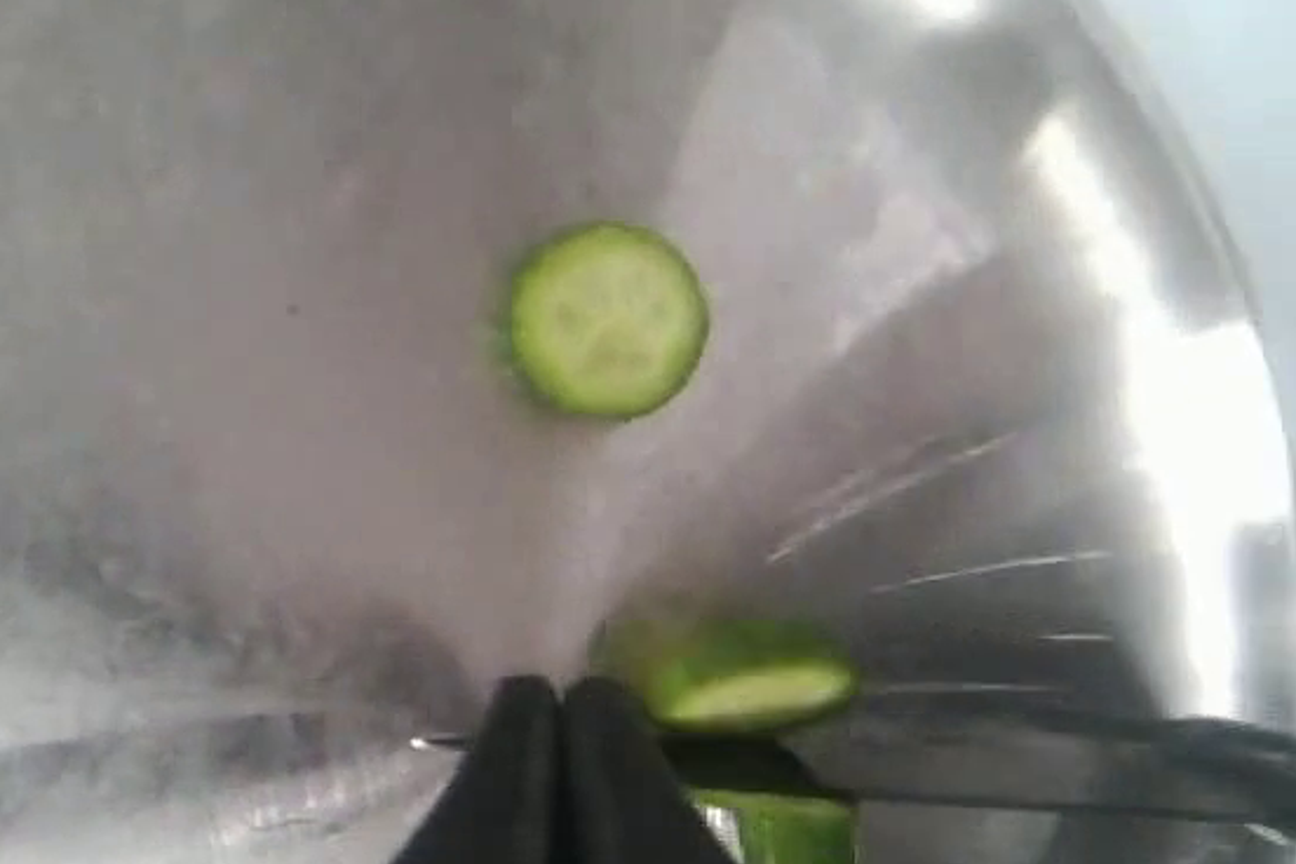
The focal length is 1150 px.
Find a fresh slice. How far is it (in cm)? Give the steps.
Pixel: (609, 320)
Edges: (511, 304), (705, 336)
Size in pixels = √((705 − 511)² + (336 − 304)²) = 197 px
Actual size ≈ 2.7 cm
Distance = focal length × actual size / size in pixels = 1150 × 2.7 / 197 = 15.8 cm
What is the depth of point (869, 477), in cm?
17.2
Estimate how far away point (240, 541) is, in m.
0.14
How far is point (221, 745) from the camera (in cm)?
13.7
